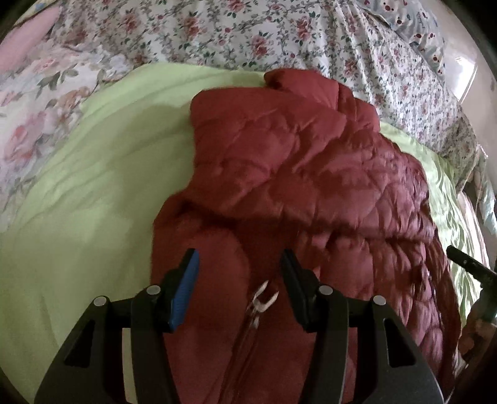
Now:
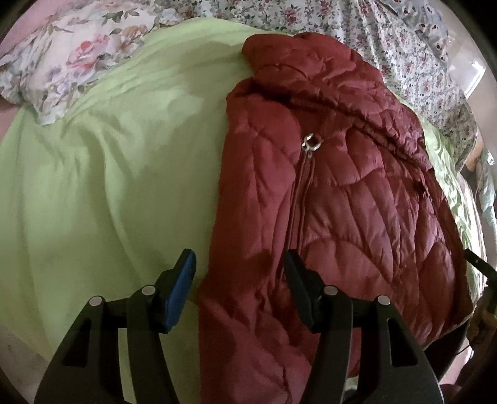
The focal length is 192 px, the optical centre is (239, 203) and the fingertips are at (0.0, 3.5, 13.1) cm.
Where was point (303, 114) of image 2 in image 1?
[259, 242]
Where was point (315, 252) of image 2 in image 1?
out of view
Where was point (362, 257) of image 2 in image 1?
out of view
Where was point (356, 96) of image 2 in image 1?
[344, 190]
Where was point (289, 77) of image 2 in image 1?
[234, 188]
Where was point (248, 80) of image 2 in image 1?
[178, 197]
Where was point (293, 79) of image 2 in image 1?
[241, 191]
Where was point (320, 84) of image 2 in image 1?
[287, 184]
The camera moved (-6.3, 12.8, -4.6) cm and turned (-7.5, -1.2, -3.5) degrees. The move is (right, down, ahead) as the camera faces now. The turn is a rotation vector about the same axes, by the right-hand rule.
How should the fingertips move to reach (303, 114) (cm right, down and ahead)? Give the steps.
Same point in image 1: (259, 242)
Lens distortion: too large to triangulate
Depth by eye ~ 21.5 cm
Right of the camera ~ 8.2 cm
Down from the camera ~ -11.3 cm
Offset = (right, down, depth) - fingertips = (8.2, -11.3, 21.5) - (0.0, 3.5, 13.1) = (8.2, -14.8, 8.4) cm
Is that point where the fingertips would close? no
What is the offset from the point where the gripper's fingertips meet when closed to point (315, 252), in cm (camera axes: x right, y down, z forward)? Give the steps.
Same point in image 1: out of view, so can't triangulate
Depth by eye ~ 14.5 cm
Right of the camera ~ 6.3 cm
Down from the camera ~ 4.1 cm
Offset = (right, down, depth) - fingertips = (6.3, 4.1, 14.5) - (0.0, 3.5, 13.1) = (6.3, 0.6, 1.4) cm
Is that point where the fingertips would close? no
